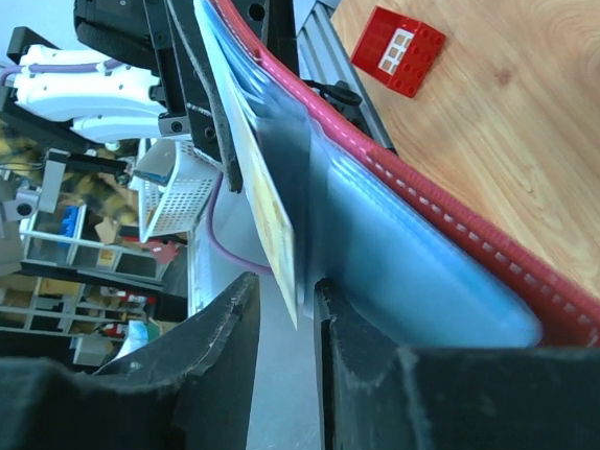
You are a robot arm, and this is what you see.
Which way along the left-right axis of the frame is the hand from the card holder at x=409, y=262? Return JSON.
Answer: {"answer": "left"}
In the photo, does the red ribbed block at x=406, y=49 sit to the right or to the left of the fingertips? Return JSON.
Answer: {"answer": "right"}
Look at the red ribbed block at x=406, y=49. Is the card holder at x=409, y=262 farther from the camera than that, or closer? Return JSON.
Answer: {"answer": "closer"}
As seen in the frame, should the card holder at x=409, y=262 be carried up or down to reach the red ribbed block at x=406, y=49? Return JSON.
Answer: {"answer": "up"}
